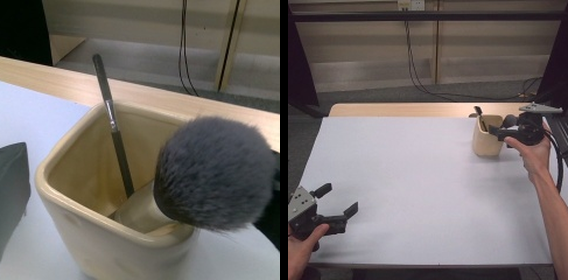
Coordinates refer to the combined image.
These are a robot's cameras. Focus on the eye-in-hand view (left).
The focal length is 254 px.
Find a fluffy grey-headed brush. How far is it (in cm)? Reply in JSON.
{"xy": [214, 172], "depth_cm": 6.9}
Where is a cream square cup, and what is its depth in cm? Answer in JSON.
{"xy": [95, 239], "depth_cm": 12.0}
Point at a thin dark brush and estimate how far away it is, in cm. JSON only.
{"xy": [112, 125], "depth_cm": 16.1}
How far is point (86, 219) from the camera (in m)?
0.110
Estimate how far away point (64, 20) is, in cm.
158.3
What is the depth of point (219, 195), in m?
0.068
